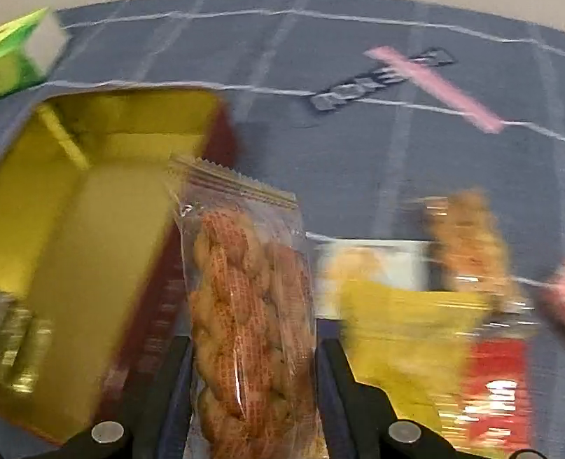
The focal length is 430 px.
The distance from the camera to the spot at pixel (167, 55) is 397 mm.
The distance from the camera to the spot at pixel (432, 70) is 325 mm.
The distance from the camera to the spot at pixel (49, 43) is 429 mm.
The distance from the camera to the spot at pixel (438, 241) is 225 mm.
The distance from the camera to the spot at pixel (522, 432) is 166 mm.
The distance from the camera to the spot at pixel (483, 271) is 210 mm.
